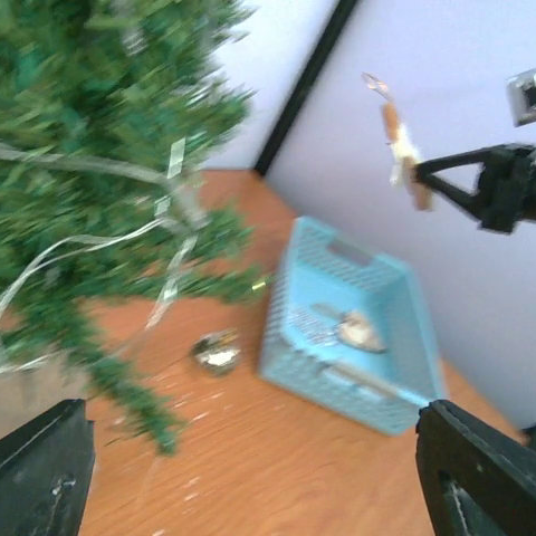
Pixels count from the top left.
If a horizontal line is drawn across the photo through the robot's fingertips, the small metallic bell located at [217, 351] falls above it.
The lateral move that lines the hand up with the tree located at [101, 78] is 7 cm to the left.
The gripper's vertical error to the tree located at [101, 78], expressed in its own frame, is 7 cm up.
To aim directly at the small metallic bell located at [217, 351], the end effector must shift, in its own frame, down.
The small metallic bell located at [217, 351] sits 23 cm from the gripper's fingertips.
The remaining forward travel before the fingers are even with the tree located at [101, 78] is 13 cm.
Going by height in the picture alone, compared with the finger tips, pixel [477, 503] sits lower.
